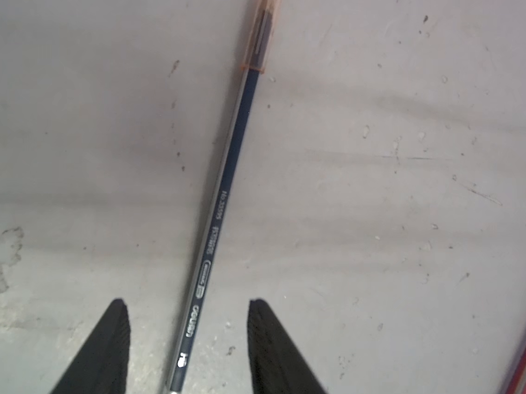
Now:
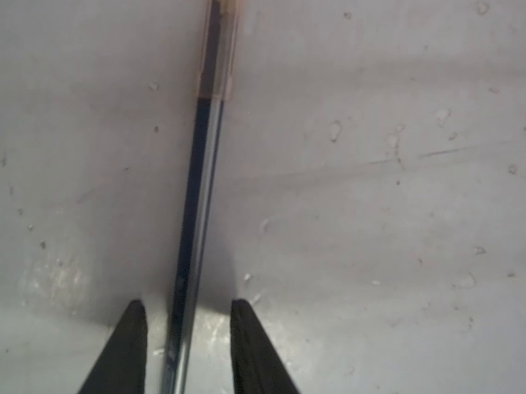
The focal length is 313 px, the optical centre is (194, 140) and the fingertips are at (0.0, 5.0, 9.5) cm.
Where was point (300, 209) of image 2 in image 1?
[340, 177]
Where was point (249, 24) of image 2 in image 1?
[330, 56]
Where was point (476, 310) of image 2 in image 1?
[431, 268]
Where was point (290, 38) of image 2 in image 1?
[349, 70]
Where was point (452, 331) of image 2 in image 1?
[417, 281]
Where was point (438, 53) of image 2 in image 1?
[422, 98]
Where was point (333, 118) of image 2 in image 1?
[365, 124]
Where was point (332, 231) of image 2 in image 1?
[357, 197]
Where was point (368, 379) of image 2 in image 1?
[366, 309]
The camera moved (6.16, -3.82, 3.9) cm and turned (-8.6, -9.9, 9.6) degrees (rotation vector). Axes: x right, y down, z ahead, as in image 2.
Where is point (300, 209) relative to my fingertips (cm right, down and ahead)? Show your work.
Same point in image 1: (340, 177)
Lens distortion: small
Without the rotation = (340, 177) rotated by (8.6, 9.9, -9.6) degrees = (413, 99)
Parallax in x = 413 - 300 = 113 px
Pixels from centre = 413 - 194 = 219 px
Depth = (focal length × move right - pixels from centre × move ahead) / parallax = (313 × 6.16 - 219 × 3.9) / 113 = (1928.08 - 854.1) / 113 = 1073.98 / 113 = 9.5 cm
Right of the camera = (x - centre x) × depth / focal length = (300 - 194) × 9.5 / 313 = 3.2 cm
Down from the camera = (y - centre y) × depth / focal length = (209 - 140) × 9.5 / 313 = 2.1 cm
From the fingertips = (right, down, depth) - fingertips = (3.2, 2.1, 9.5) - (0.0, 5.0, 9.5) = (3.2, -2.9, 0.0) cm
Between the fingers? no
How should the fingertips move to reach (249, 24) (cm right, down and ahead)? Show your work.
Same point in image 1: (330, 56)
Lens distortion: small
Without the rotation = (330, 56) rotated by (8.6, 9.9, -9.6) degrees = (388, -39)
Parallax in x = 388 - 249 = 139 px
Pixels from centre = 388 - 194 = 194 px
Depth = (focal length × move right - pixels from centre × move ahead) / parallax = (313 × 6.16 - 194 × 3.9) / 139 = (1928.08 - 756.6) / 139 = 1171.48 / 139 = 8.4 cm
Right of the camera ≈ 1.5 cm
Down from the camera ≈ -2.9 cm
From the fingertips = (right, down, depth) - fingertips = (1.5, -2.9, 8.4) - (0.0, 5.0, 9.5) = (1.5, -7.9, -1.1) cm
Between the fingers? no
